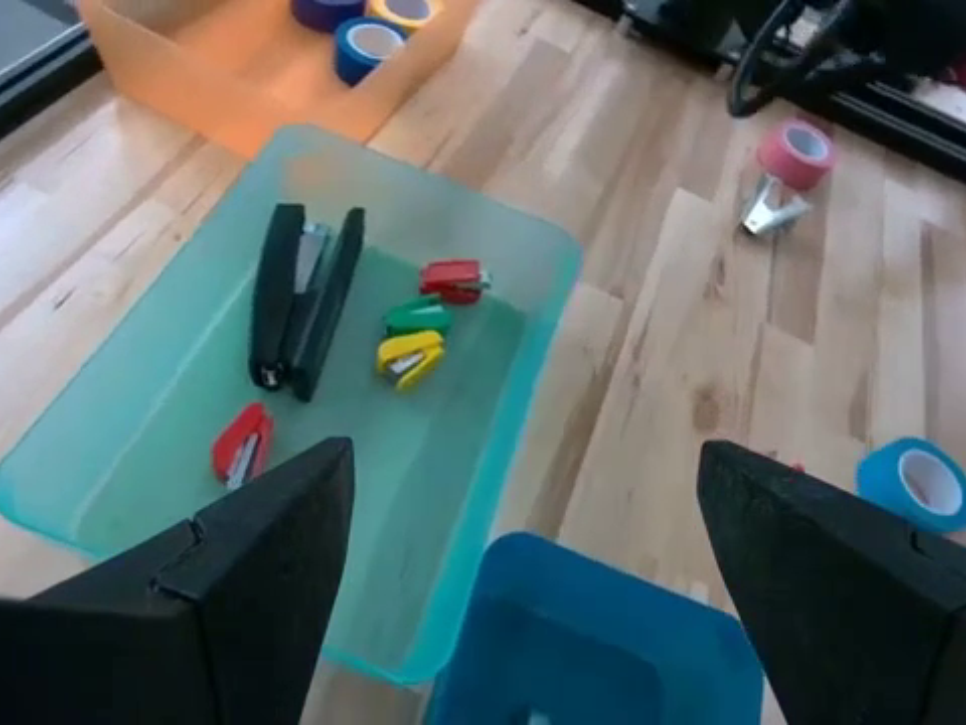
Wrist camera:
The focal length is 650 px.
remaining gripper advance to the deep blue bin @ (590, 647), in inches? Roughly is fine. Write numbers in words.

six inches

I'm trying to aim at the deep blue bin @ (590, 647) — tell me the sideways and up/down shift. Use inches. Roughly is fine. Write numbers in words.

right two inches, down seven inches

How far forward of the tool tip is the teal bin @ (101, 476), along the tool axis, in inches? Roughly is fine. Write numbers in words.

seven inches

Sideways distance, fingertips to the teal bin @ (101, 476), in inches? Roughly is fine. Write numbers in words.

left seven inches

